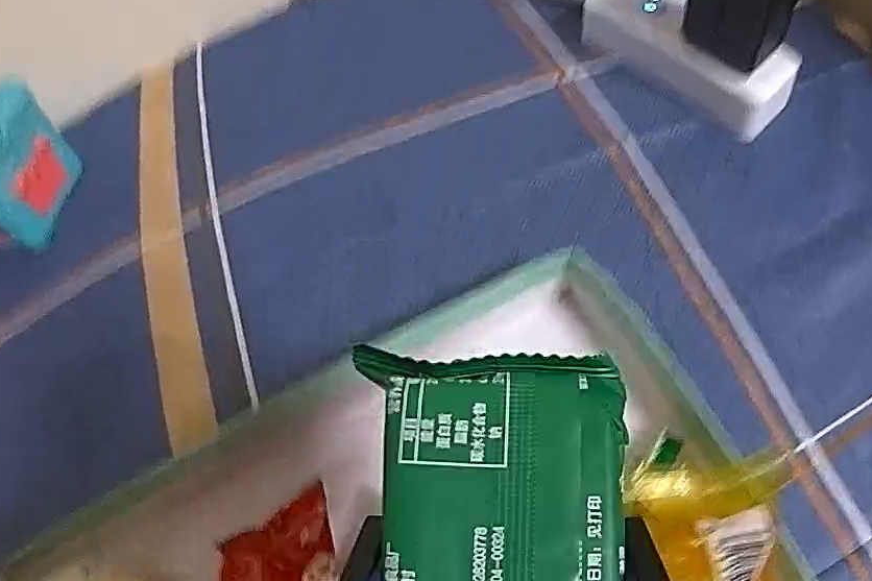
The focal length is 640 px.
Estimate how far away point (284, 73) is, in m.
0.34
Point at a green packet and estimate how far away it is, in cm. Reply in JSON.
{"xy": [505, 451], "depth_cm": 10.4}
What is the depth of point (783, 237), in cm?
27.1
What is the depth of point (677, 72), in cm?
29.5
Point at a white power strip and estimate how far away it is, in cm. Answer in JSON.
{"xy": [632, 13], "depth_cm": 29.9}
